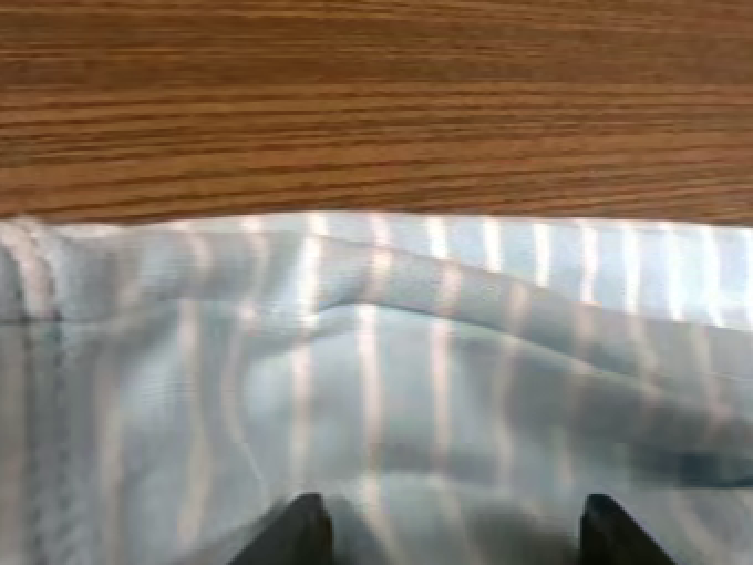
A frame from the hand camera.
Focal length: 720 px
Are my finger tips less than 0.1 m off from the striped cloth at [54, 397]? Yes
